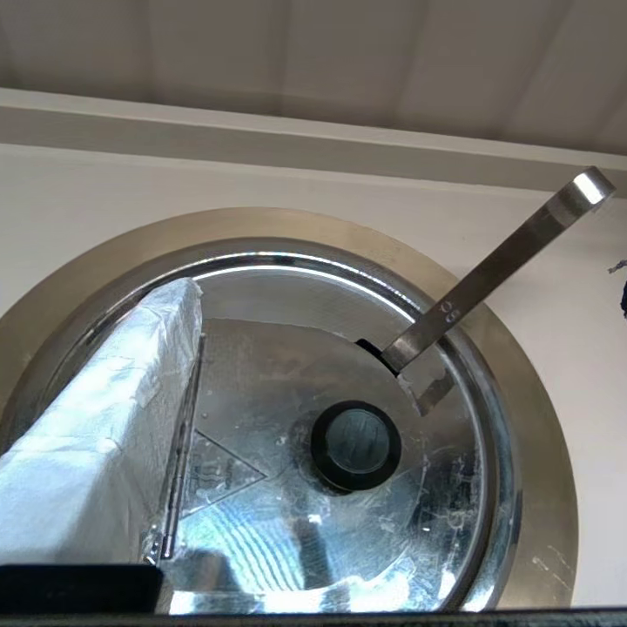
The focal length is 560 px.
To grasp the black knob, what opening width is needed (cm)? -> 4.4 centimeters
